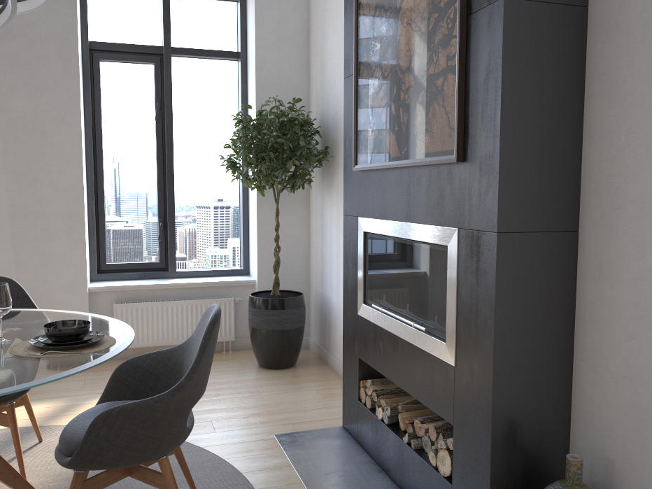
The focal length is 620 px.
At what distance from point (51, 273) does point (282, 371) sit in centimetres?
187

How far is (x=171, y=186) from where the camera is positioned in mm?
5155

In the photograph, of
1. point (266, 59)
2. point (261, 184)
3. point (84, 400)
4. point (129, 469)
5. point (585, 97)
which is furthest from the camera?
point (266, 59)

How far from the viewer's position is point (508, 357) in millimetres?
2053

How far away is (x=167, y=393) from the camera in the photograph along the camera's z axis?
2073 millimetres

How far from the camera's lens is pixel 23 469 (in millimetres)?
2808

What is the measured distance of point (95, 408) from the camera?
2434 mm

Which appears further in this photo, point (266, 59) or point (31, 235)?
point (266, 59)

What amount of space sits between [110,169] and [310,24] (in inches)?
79.2

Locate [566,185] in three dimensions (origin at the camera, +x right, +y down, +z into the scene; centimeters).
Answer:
(80, -20, 207)

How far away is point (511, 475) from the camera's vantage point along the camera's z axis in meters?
2.10

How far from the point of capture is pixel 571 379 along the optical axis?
2.14 metres

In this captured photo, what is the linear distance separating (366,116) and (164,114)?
2.71m

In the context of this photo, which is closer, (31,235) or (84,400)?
(84,400)

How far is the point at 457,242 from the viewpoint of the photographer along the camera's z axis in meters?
2.24

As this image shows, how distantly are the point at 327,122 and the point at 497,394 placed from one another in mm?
3028

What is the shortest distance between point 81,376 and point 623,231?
12.6 ft

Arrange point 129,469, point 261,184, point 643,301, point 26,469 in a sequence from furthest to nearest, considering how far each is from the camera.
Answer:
point 261,184, point 26,469, point 129,469, point 643,301

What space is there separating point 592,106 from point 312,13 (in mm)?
3410

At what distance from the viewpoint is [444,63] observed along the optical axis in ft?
7.44

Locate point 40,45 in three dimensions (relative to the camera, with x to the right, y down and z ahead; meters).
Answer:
(-2.04, -1.42, 4.47)

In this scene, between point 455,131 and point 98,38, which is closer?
point 455,131

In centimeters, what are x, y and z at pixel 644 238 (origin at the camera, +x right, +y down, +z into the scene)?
(94, -2, 183)
